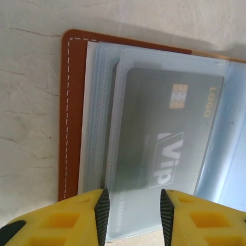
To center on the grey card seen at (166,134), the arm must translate right.
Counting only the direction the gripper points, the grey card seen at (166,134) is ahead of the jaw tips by 18 mm.
